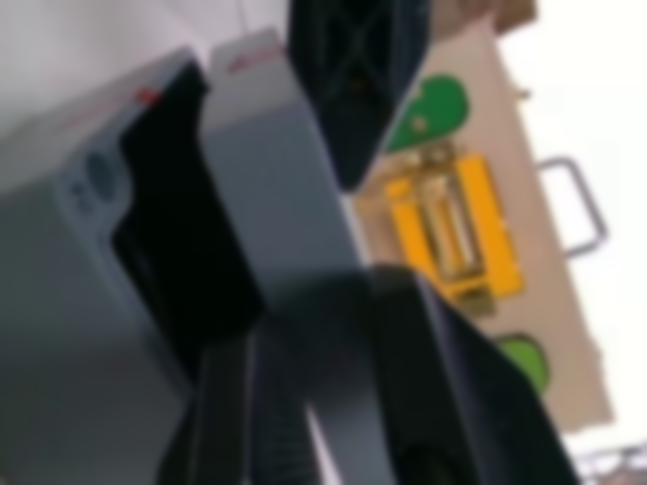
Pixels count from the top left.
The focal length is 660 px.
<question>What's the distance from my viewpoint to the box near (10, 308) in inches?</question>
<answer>Approx. 3.5 inches.</answer>
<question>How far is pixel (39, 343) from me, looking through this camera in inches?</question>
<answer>Approx. 3.6 inches.</answer>
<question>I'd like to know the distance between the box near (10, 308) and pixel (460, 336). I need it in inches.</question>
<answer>Approx. 2.4 inches.</answer>
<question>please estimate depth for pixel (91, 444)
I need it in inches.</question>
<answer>Approx. 3.9 inches.</answer>
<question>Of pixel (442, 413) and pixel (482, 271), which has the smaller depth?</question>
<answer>Pixel (442, 413).</answer>
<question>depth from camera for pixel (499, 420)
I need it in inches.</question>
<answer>Approx. 2.6 inches.</answer>
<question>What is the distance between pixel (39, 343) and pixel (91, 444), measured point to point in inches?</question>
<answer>Approx. 0.8 inches.</answer>
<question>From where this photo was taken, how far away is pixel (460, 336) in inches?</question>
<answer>Approx. 3.1 inches.</answer>
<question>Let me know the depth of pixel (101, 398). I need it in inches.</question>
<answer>Approx. 3.8 inches.</answer>
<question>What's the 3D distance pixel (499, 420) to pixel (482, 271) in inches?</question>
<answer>Approx. 19.5 inches.</answer>
